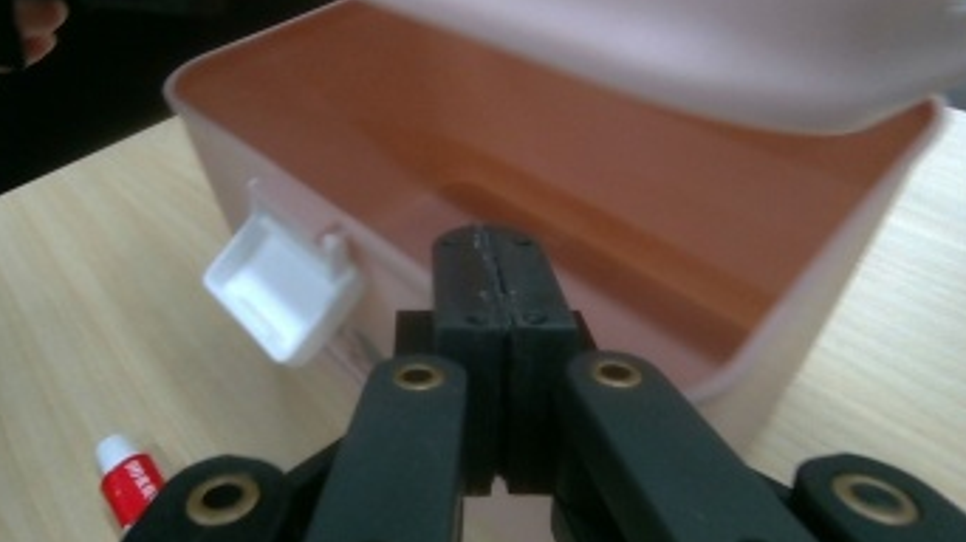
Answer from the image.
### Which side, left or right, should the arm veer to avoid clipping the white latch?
right

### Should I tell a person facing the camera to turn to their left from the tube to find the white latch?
yes

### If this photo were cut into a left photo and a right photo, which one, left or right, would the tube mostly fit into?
left

